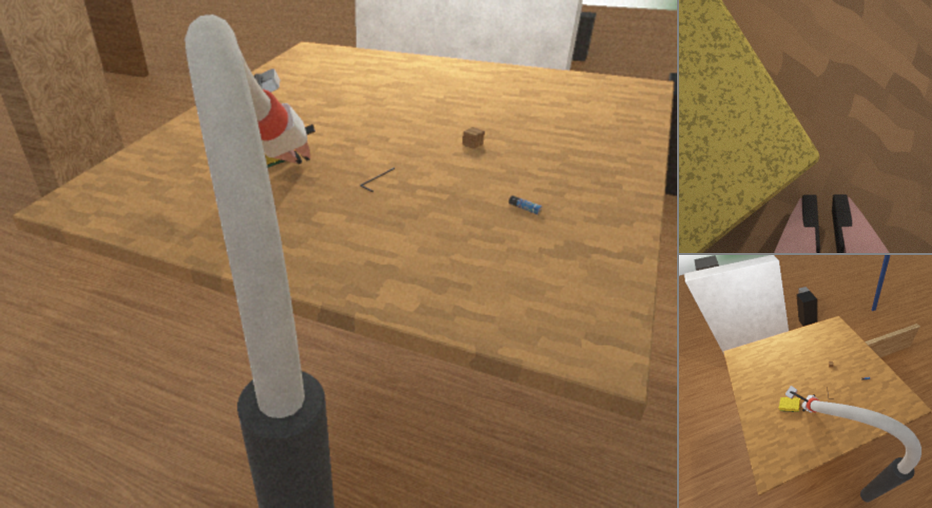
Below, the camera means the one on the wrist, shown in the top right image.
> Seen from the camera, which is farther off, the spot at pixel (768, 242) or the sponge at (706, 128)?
The spot at pixel (768, 242) is further away.
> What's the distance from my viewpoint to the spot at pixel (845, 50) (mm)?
Close to 147 mm.
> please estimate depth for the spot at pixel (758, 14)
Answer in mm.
129 mm or so.
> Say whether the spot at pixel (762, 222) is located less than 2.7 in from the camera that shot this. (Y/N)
N
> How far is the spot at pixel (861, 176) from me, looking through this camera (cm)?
I'd estimate 14.4 cm.
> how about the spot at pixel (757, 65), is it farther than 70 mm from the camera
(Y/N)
Y
